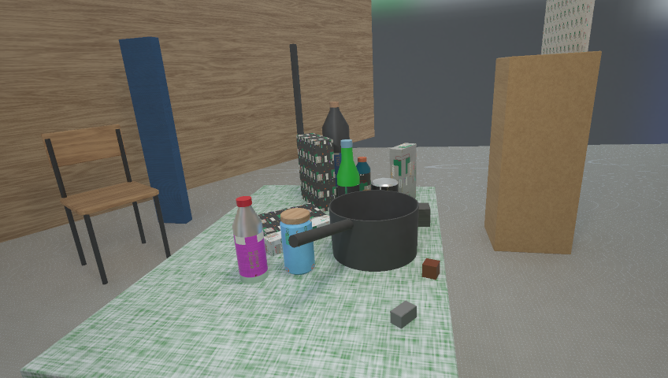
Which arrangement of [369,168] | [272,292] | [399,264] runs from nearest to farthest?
[272,292], [399,264], [369,168]

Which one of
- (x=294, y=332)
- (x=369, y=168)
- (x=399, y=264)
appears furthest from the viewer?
(x=369, y=168)

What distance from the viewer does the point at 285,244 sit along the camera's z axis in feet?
2.470

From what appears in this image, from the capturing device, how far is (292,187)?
137.0 centimetres

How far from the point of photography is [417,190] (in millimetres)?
1259

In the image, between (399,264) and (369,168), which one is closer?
(399,264)

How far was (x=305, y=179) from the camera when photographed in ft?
3.869

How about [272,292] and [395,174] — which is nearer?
[272,292]

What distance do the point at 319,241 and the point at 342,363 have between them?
1.348ft

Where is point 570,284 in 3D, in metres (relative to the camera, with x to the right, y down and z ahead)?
(1.198, 0.484, 1.861)

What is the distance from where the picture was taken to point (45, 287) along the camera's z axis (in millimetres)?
2129

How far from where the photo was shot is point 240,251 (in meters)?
0.730

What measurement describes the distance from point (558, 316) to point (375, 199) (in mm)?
1270

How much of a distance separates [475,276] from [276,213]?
4.501ft

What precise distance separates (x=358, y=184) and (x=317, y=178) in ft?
0.526

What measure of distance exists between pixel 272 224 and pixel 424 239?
0.395 metres

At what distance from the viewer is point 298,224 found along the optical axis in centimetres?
73.5

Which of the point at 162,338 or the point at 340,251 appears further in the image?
the point at 340,251

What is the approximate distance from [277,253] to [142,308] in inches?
11.64

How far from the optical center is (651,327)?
5.033 ft

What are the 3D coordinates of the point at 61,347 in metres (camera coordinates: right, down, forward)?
(-0.442, 0.258, 0.597)

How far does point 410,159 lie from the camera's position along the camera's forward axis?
1.119 m

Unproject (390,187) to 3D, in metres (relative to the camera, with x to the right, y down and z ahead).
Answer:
(0.149, -0.003, 0.971)
